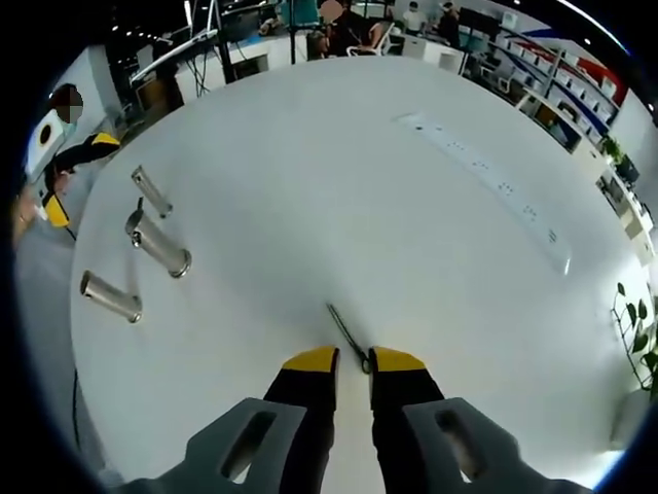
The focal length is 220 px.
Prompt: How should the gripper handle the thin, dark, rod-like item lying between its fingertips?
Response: Line the fingertips up on either side of its thin body and close them gently so that it doesn't slip or roll away.

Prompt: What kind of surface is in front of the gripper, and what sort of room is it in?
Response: It is a plain white tabletop in what looks like an office or lab.

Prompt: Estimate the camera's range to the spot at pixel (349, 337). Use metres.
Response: 0.135

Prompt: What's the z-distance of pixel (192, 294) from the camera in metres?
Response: 0.143

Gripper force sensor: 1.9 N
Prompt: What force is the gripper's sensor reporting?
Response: 1.9 N

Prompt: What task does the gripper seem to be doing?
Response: Picking up a thin metal item

